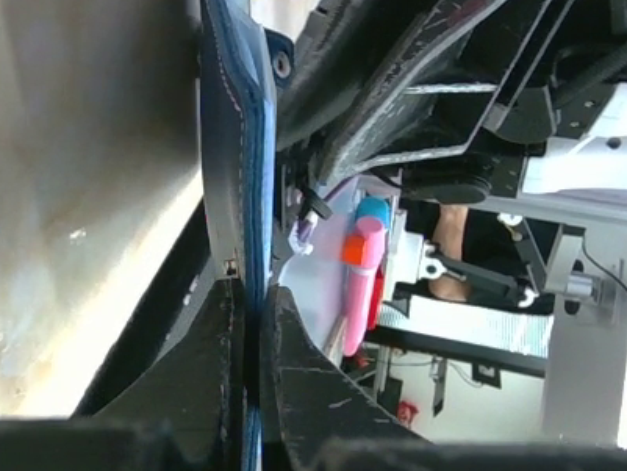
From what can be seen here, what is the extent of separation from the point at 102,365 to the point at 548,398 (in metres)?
1.01

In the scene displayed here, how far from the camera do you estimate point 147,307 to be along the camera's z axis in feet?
0.86

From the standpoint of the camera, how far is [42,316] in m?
0.18

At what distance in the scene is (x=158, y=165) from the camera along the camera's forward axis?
238mm

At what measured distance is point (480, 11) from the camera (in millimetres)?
187

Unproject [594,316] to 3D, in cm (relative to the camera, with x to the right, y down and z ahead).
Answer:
(42.1, 12.2, 106.4)

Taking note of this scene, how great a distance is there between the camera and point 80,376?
20.8 centimetres

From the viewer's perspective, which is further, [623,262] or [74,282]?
[623,262]

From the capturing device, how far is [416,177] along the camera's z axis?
43.4 centimetres

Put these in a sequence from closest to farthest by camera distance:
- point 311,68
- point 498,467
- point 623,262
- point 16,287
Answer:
point 498,467 < point 16,287 < point 311,68 < point 623,262

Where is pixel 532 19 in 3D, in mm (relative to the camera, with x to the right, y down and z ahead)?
(66, -66, 209)

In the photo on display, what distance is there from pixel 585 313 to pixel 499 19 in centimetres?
95.8

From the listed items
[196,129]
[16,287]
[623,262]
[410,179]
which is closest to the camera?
[16,287]

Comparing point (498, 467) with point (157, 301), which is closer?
point (498, 467)

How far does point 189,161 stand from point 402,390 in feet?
19.18

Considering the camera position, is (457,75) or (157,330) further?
(157,330)

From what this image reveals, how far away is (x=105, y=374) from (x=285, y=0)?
239 mm

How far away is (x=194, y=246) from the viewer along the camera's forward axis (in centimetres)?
30.6

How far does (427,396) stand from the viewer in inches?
227.82

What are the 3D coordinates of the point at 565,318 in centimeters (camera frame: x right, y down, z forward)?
(39.4, 13.0, 111.2)

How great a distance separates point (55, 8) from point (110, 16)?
2.9 centimetres

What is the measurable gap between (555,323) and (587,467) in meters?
1.16

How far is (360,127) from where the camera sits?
7.17 inches
